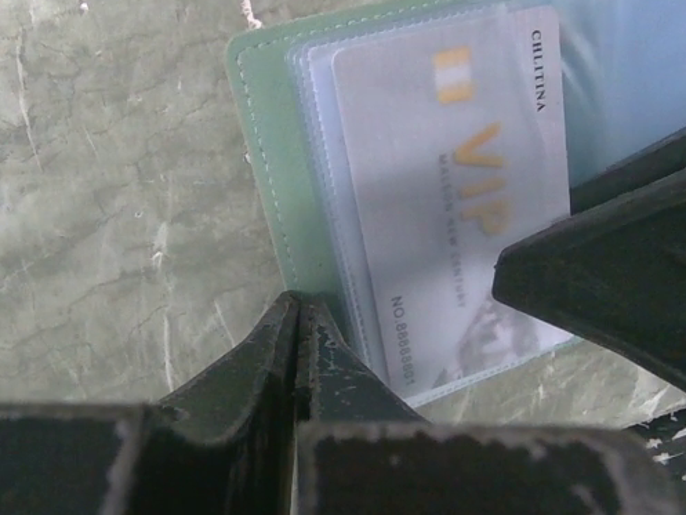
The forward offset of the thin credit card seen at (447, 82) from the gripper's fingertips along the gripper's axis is 3 cm.
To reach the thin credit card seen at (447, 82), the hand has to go right.
